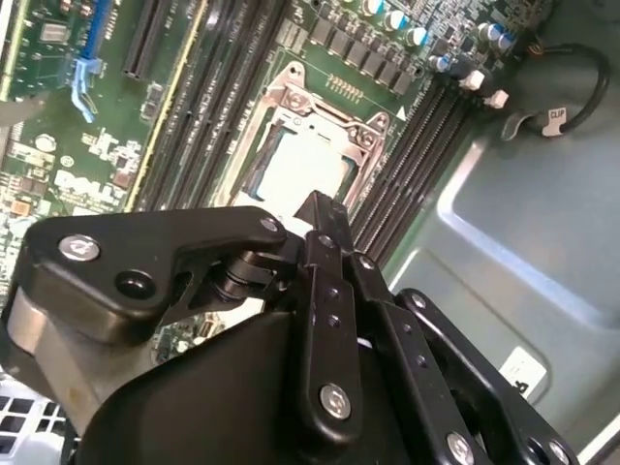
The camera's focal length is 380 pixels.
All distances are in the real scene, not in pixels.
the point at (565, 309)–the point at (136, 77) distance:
0.212 meters.
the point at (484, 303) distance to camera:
0.195 meters.
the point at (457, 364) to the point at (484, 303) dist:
0.109 meters.
